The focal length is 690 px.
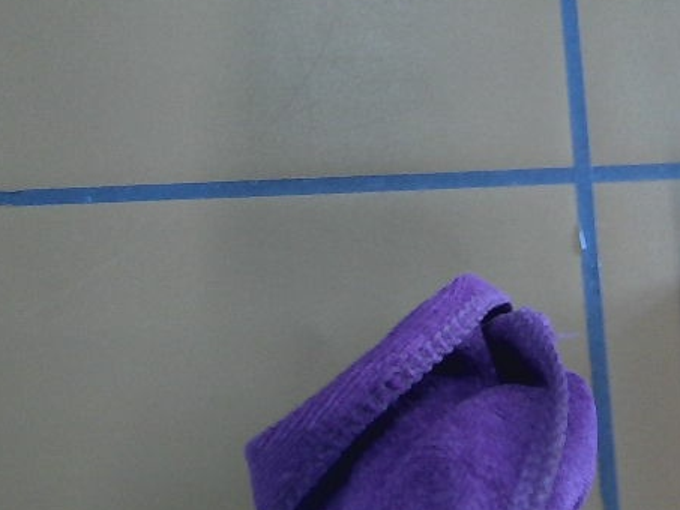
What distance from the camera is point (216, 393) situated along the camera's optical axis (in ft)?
1.272

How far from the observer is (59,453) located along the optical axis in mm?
384

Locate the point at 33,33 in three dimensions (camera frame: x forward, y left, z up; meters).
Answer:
(0.436, 0.188, 0.136)

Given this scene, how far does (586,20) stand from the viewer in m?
0.424

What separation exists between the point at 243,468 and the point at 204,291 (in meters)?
0.102

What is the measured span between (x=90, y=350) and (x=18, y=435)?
0.200 feet

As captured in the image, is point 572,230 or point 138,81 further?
point 138,81

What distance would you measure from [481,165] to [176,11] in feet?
0.686

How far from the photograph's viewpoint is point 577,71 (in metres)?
0.418

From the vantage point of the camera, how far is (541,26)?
0.425 m

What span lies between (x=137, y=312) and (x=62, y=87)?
147 millimetres

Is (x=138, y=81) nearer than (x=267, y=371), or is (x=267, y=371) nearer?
(x=267, y=371)

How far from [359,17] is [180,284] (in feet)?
0.638

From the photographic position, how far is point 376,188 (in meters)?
0.408

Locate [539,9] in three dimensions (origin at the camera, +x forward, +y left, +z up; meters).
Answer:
(0.427, -0.121, 0.149)

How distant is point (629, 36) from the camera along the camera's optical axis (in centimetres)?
42.1

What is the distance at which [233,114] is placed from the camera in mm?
421

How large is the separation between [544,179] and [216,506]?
0.861 feet

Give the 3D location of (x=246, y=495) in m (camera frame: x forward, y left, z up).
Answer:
(0.377, 0.051, -0.133)

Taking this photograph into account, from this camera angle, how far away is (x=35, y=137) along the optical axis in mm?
423
